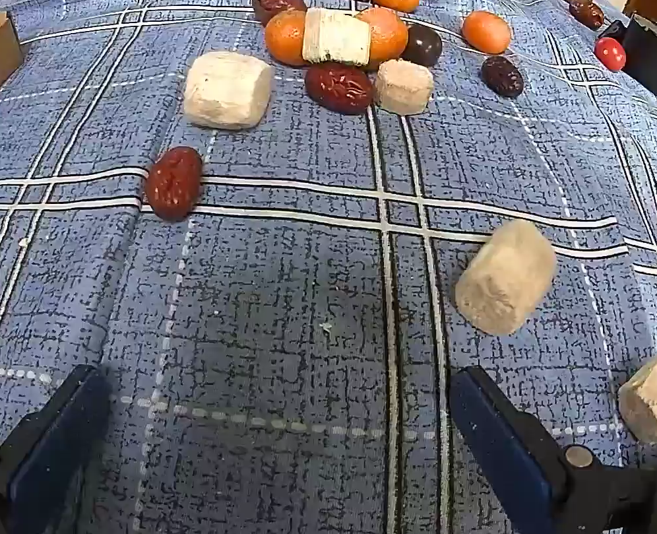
Prompt: What's the depth to pixel (88, 168) in cm? Roughly is fine. Reply in plain English.
Response: It's roughly 15 cm from the lens.

Prompt: Depth reading at pixel (619, 221) in cm? Roughly is fine. Reply in plain English.
Response: 16 cm from the camera.

Prompt: what is distance of pixel (161, 103) to the camera
Use cm. Roughly is fine. Reply in plain English.
Response: Depth: 17 cm.

Prompt: What's the range from the camera to pixel (557, 59) in cm? Roughly is fine. Reply in plain English.
Response: It's 24 cm away.

Prompt: Of pixel (302, 86) and pixel (421, 191), which is a longer way from the camera? Reply in plain English.
Response: That's pixel (302, 86).

Prompt: Any idea how far pixel (421, 191) is from pixel (88, 168) in cm? Roughly is fine. Reply in plain English.
Response: Straight line: 14 cm.

